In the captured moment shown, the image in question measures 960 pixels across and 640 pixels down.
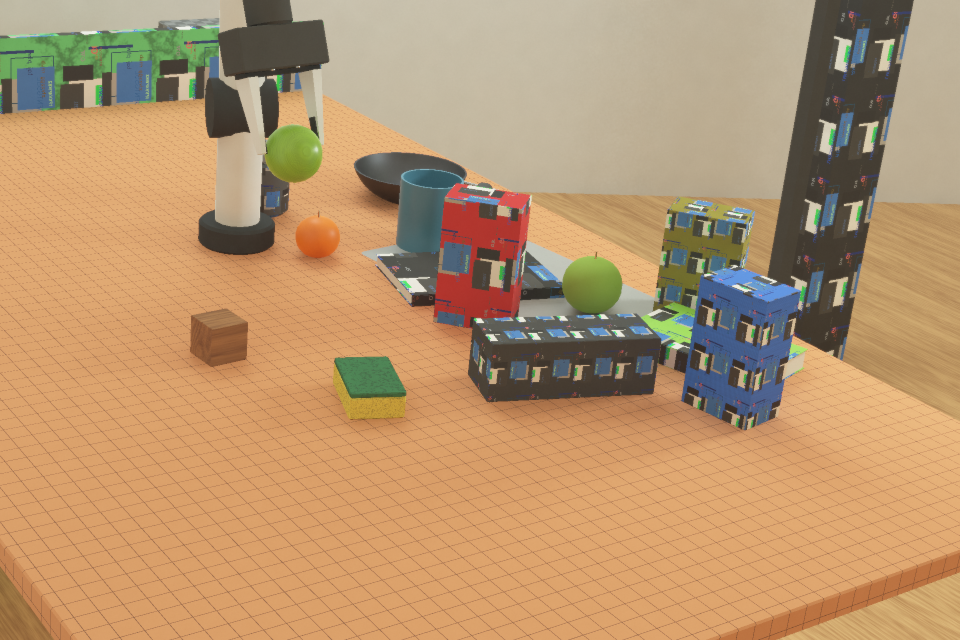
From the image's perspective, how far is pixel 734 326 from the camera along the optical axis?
1820 mm

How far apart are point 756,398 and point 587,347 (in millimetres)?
203

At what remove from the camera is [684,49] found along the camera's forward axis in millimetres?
5007

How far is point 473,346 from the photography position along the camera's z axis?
6.194ft

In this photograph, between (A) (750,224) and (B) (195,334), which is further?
(A) (750,224)

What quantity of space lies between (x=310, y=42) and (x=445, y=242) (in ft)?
1.03

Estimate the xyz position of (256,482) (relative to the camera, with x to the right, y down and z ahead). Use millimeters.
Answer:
(-227, 165, 1619)

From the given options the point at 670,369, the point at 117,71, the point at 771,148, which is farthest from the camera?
the point at 771,148

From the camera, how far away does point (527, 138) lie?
501.9 centimetres

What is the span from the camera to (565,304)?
215.7 cm

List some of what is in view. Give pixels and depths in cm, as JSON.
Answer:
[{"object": "cube", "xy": [219, 337], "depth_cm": 185.6}]

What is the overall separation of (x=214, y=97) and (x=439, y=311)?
427 mm

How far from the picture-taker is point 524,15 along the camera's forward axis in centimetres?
486.0

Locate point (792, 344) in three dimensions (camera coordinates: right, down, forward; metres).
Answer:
(0.399, 0.031, 2.028)

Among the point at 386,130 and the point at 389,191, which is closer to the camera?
the point at 389,191

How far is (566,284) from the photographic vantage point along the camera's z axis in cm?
211.2

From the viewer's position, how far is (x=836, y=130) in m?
3.69

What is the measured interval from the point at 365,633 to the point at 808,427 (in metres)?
0.70
